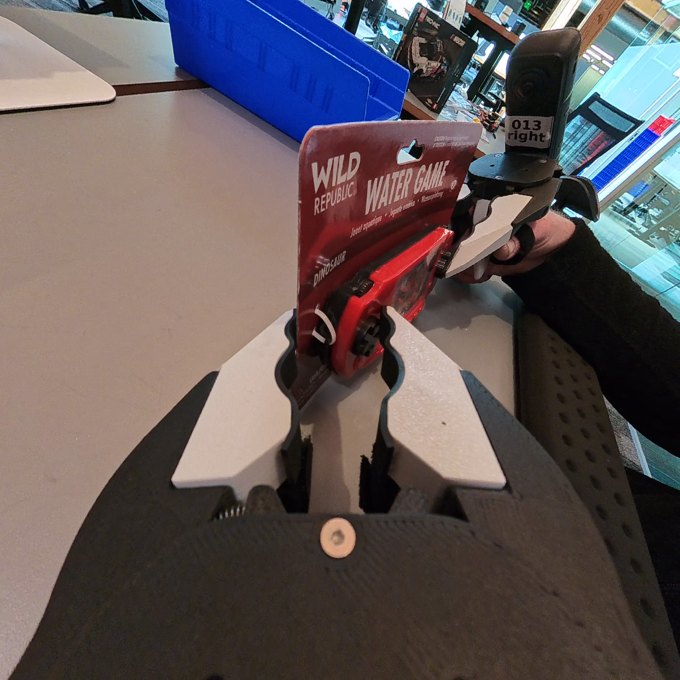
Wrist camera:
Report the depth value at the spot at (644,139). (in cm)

329.0 centimeters

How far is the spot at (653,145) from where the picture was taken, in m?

2.942 meters

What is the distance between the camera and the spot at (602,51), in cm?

418.1 centimeters

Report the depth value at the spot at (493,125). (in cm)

166.3 centimeters

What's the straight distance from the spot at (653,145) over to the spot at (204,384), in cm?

478.8 centimeters

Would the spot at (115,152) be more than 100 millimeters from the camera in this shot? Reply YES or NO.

YES

